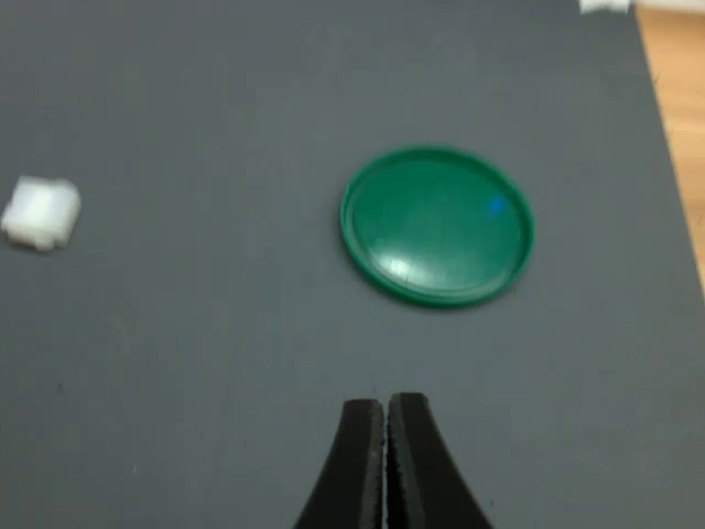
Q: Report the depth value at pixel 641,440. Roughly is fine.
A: Roughly 26 cm.
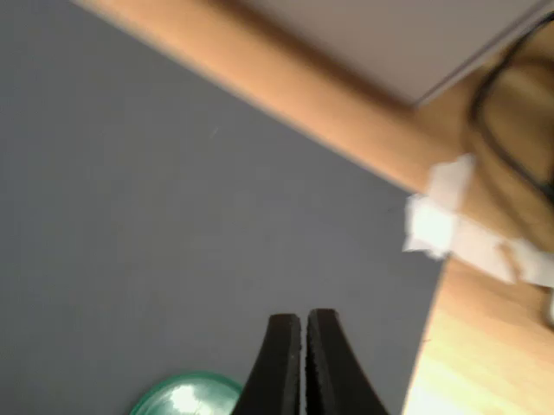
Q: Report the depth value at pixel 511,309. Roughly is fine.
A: Roughly 40 cm.
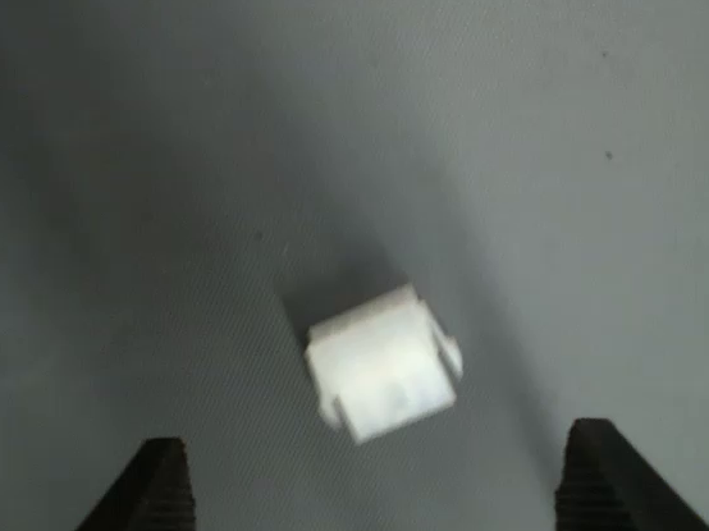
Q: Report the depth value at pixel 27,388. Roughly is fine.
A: Roughly 16 cm.
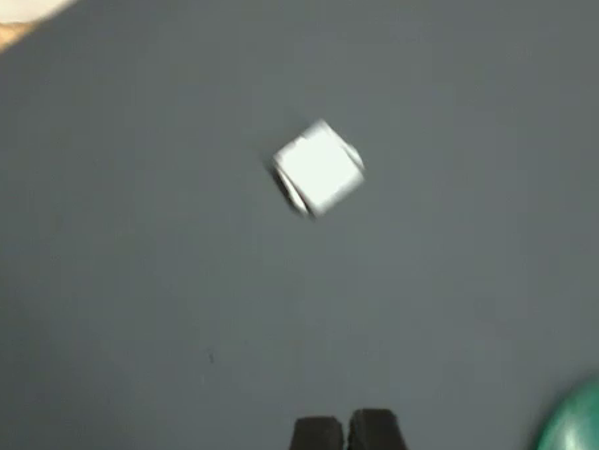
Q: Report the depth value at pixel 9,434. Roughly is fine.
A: Roughly 29 cm.
